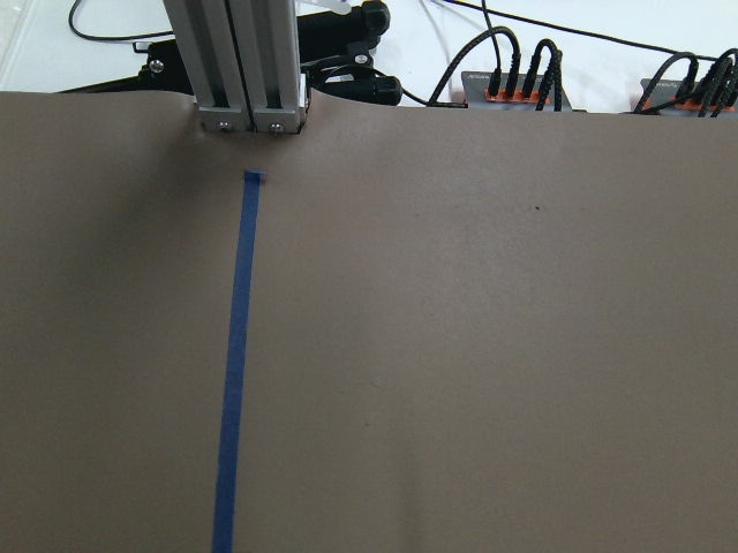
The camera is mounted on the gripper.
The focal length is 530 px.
Prompt: Distance of the point at 291,175 from the lens?
Response: 34.6 centimetres

Prompt: Between the point at 191,506 and the point at 582,377, how far is it?
Response: 22.7 centimetres

Prompt: Has the point at 343,457 got more than 70 centimetres of space between it and the camera? True or false?
Response: false

Prompt: depth from camera for the point at 582,377
Response: 31.2 centimetres

Prompt: Depth of the point at 588,295 from the viewer?
Response: 33.1 centimetres

Prompt: How far away does the point at 110,378 sit from the point where this was shot?
Response: 29.2 centimetres

Prompt: What depth does the camera see the point at 308,23 at?
Response: 43.6 centimetres

Prompt: How far back from the lens is the point at 191,506?
Response: 27.2 centimetres

